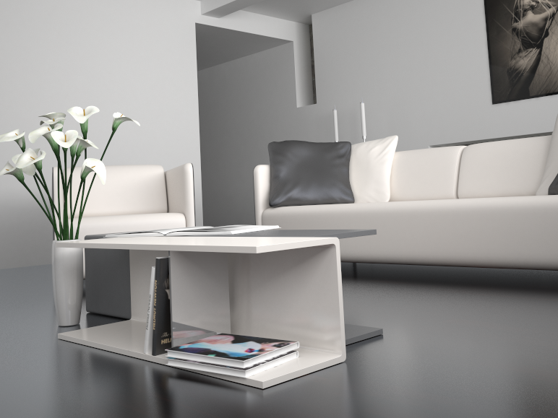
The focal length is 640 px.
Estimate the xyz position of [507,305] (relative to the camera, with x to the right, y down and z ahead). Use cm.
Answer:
(83, 34, 237)

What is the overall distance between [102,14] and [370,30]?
267 cm

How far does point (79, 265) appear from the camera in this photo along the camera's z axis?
236 cm

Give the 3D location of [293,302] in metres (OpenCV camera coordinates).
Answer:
(0.04, 0.25, 1.77)

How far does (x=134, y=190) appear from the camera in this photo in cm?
404

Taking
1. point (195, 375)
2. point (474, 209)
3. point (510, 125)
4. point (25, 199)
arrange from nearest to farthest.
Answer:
point (195, 375)
point (474, 209)
point (25, 199)
point (510, 125)

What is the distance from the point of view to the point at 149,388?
59.6 inches

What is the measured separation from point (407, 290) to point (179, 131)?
149 inches

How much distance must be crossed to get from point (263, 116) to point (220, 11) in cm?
172

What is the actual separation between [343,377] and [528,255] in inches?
66.1

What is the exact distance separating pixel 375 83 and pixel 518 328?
15.6 feet

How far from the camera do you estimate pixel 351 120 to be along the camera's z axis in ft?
21.9

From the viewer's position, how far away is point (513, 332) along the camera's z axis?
1.91m

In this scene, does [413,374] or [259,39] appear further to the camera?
[259,39]

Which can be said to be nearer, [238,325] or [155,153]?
[238,325]

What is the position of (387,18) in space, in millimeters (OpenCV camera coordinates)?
(1095, -1915, 6264)

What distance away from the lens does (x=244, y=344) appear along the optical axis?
1692 mm

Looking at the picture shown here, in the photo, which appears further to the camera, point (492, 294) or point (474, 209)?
point (474, 209)

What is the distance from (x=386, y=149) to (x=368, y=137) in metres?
2.44

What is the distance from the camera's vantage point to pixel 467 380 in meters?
1.46

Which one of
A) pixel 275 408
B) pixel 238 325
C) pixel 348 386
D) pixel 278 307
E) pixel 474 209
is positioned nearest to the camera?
pixel 275 408

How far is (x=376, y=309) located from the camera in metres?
2.41

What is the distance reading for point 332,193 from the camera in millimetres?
4023
